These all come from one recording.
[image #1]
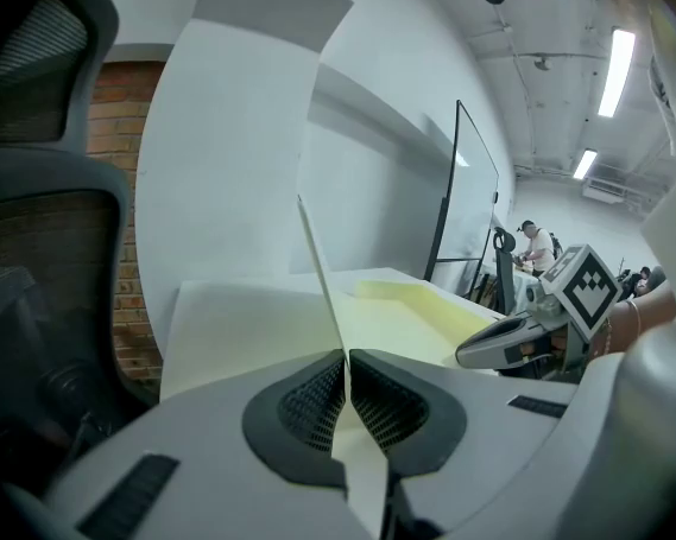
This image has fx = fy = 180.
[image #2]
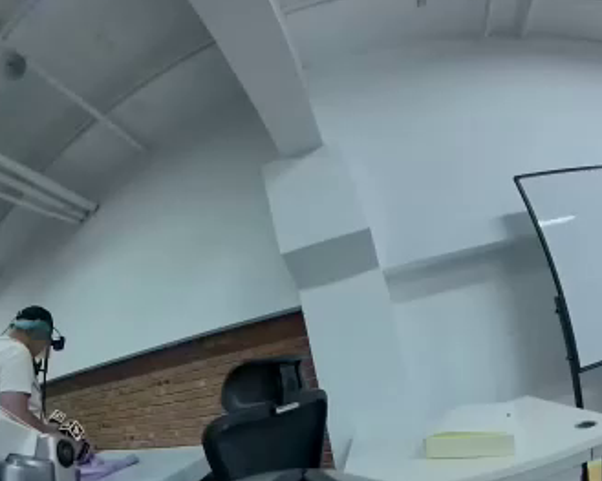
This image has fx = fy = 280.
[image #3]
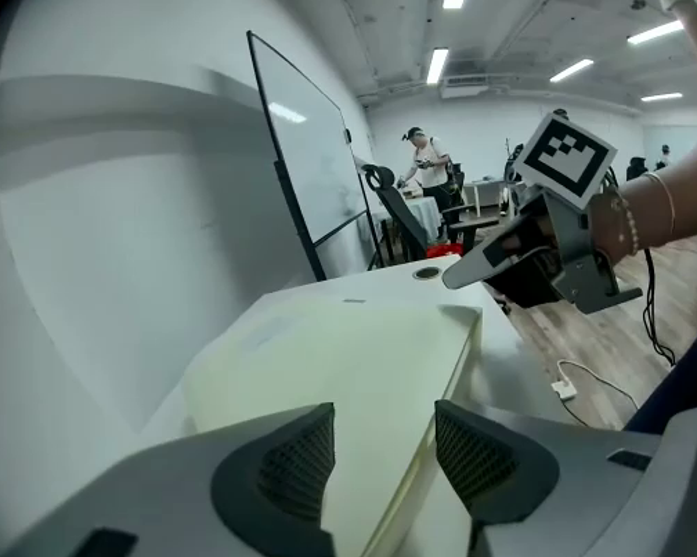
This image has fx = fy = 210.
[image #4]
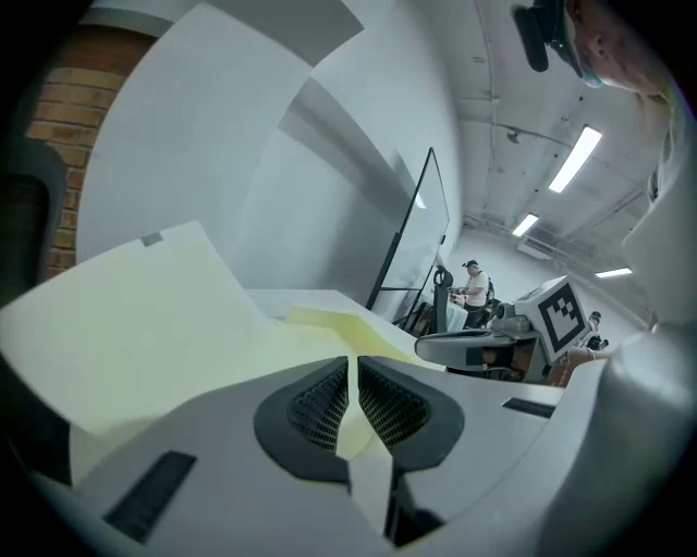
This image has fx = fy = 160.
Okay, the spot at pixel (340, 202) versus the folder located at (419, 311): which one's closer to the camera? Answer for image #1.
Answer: folder located at (419, 311)
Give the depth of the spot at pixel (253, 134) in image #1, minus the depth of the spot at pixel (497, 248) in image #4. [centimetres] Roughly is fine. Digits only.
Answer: -318
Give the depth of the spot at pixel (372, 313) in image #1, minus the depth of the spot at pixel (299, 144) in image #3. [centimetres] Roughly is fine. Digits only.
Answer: -40
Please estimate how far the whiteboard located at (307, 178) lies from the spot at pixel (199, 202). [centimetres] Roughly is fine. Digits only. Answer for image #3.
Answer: 41
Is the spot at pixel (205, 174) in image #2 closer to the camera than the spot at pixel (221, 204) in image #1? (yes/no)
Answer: No
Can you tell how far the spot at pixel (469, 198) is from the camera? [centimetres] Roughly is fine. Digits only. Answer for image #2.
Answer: 129
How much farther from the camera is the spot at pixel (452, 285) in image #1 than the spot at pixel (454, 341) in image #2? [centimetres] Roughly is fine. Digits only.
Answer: 80
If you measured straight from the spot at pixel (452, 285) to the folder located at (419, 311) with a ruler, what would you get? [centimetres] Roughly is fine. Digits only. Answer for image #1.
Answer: 195
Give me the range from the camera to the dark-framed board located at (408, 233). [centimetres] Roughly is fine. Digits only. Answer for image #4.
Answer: 91
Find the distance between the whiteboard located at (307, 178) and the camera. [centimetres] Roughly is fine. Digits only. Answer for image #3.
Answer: 82
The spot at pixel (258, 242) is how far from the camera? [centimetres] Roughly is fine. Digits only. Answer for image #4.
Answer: 60
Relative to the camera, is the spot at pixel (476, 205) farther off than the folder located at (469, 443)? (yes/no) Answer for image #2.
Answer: Yes
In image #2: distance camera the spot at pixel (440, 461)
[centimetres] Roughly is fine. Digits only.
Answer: 51
